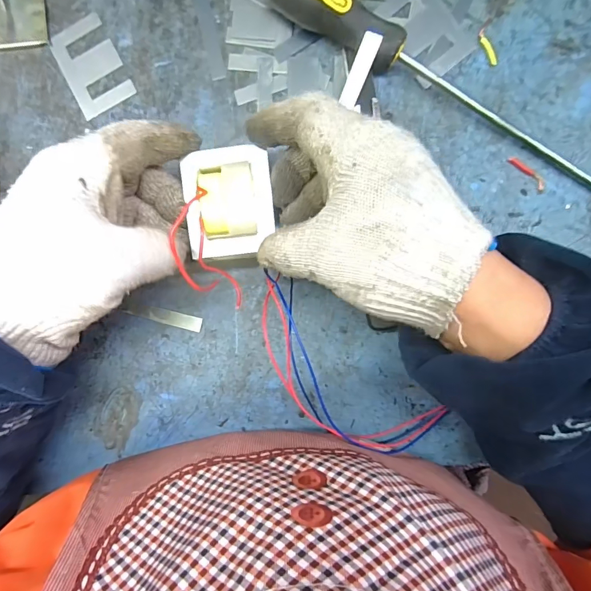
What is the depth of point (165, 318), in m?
0.310
